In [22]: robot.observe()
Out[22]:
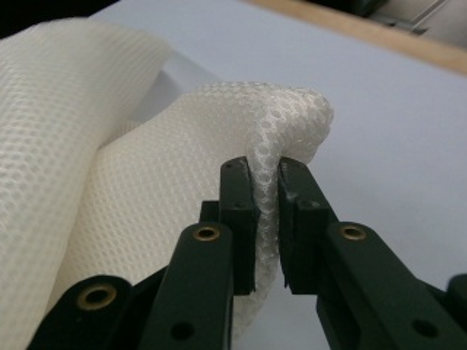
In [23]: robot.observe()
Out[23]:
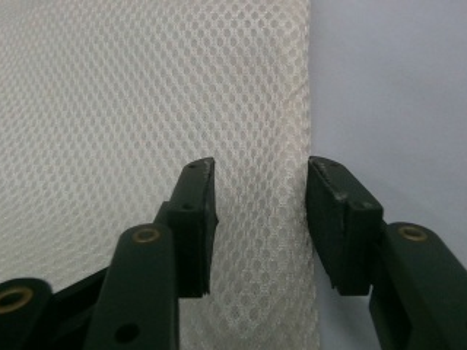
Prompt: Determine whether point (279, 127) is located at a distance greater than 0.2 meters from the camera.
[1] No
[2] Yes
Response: [1] No

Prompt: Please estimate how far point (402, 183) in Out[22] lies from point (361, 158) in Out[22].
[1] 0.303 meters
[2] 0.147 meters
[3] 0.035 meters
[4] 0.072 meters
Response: [3] 0.035 meters

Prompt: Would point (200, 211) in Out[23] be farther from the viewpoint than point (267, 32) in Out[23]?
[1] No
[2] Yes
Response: [1] No

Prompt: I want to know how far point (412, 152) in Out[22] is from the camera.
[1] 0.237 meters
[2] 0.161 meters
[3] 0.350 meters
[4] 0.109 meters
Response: [1] 0.237 meters

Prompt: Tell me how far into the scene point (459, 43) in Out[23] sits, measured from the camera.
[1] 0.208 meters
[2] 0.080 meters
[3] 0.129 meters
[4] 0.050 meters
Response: [3] 0.129 meters

